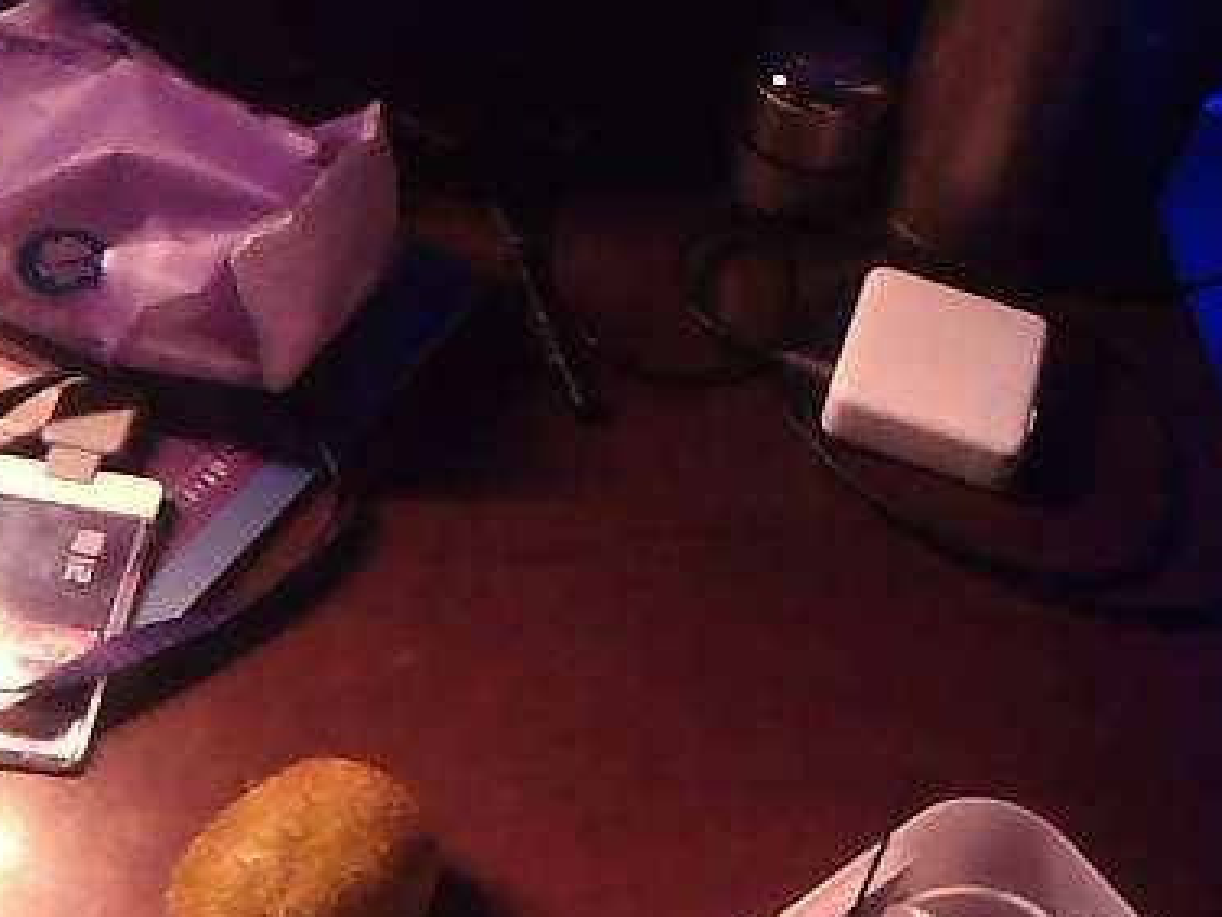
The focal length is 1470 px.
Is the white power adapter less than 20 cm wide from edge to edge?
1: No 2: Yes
2
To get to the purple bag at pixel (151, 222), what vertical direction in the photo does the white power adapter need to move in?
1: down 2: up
2
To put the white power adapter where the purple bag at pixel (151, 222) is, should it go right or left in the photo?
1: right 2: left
2
